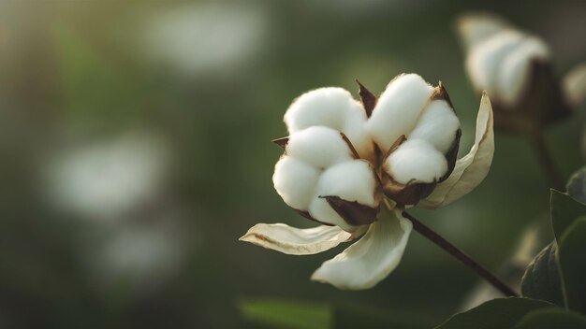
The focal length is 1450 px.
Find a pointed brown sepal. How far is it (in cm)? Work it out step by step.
Location: (352, 210)
Opposite edges: (319, 196), (375, 220)
Apparent span = sqrt((375 - 319)**2 + (220 - 196)**2) = 61 px
Physical span ~ 2.3 cm
Depth = focal length * physical span / apparent span = 1450 * 2.3 / 61 = 54.7 cm
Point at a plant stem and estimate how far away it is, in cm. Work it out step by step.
Location: (461, 256)
Opposite edges: (402, 213), (518, 295)
Apparent span = sqrt((518 - 402)**2 + (295 - 213)**2) = 142 px
Physical span ~ 5.3 cm
Depth = focal length * physical span / apparent span = 1450 * 5.3 / 142 = 54.1 cm
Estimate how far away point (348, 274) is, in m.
0.531
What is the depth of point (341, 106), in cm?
55.7
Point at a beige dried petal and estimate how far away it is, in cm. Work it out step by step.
Location: (296, 238)
Opposite edges: (241, 237), (350, 238)
Apparent span = sqrt((350 - 241)**2 + (238 - 237)**2) = 109 px
Physical span ~ 4.2 cm
Depth = focal length * physical span / apparent span = 1450 * 4.2 / 109 = 55.9 cm
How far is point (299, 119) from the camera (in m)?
0.561
